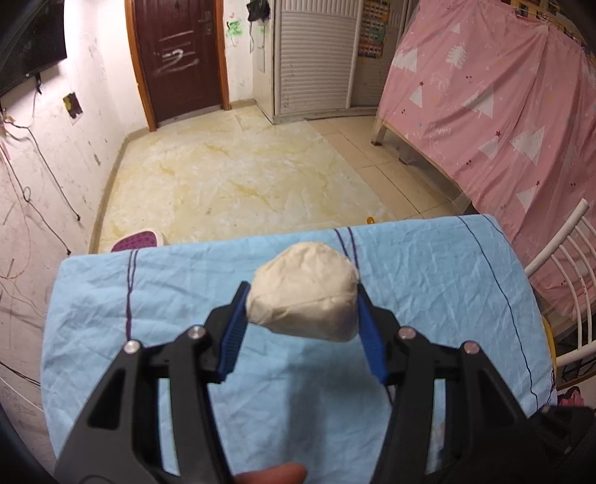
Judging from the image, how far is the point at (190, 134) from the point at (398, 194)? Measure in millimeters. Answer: 1812 millimeters
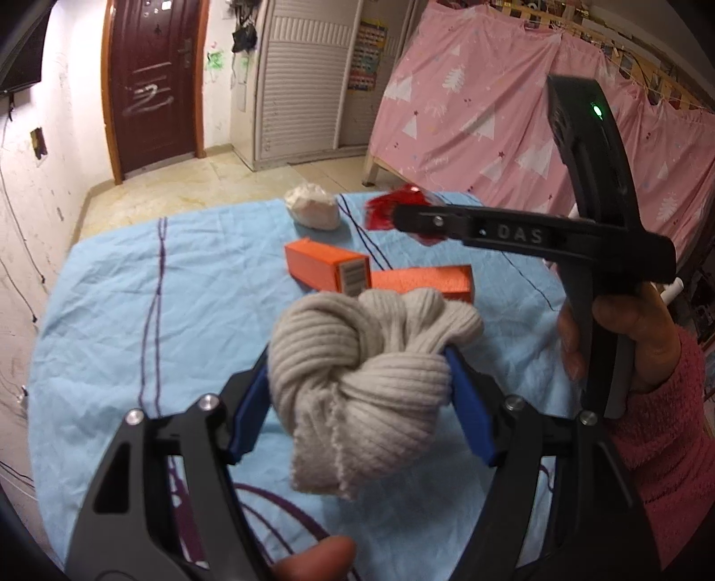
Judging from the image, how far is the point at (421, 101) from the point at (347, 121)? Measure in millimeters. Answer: 963 millimeters
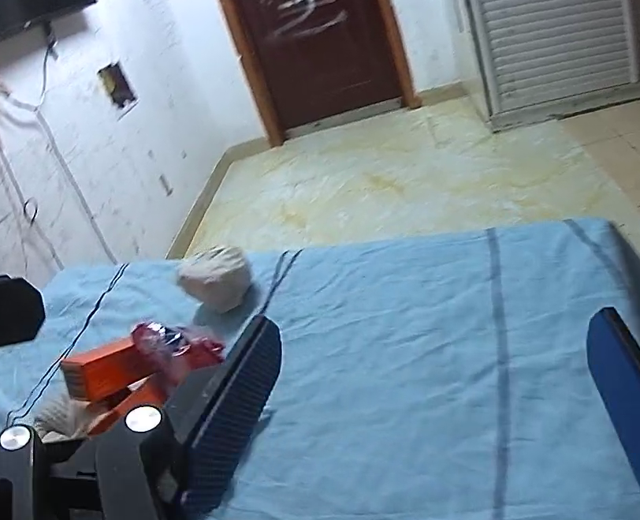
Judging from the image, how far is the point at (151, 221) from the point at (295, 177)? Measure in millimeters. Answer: 779 millimeters
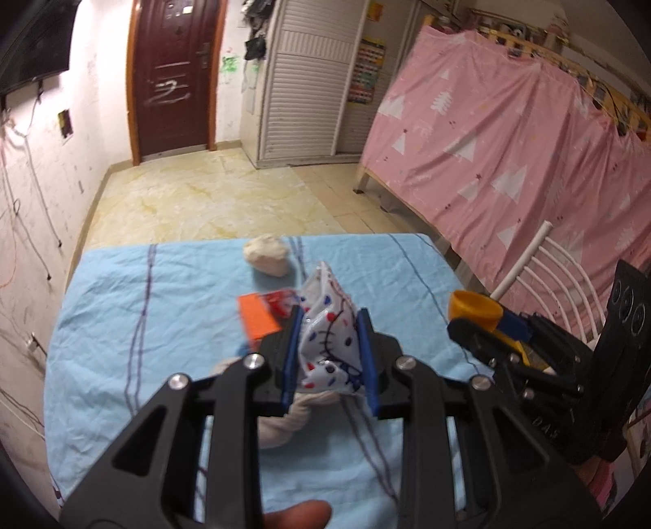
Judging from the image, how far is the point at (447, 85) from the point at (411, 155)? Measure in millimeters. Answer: 560 millimeters
